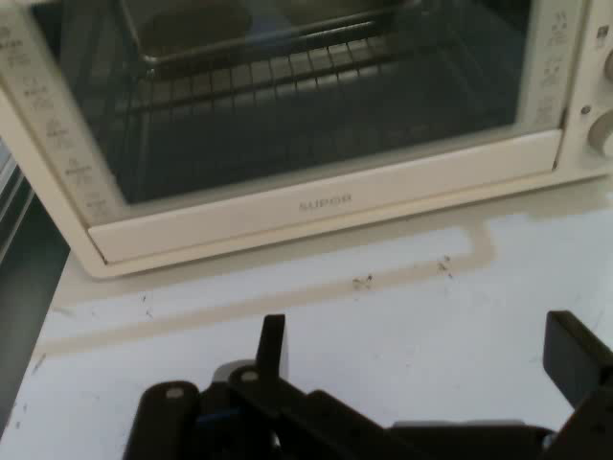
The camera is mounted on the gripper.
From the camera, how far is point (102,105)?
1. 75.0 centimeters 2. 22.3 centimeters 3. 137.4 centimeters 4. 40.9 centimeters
4.
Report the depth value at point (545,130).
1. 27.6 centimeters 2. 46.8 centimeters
2.
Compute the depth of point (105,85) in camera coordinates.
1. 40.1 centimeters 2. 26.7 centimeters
1.
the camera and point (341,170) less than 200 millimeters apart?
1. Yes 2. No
2.
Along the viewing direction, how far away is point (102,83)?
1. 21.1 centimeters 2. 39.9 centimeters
2.
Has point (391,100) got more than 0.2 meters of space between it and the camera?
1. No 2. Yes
2.
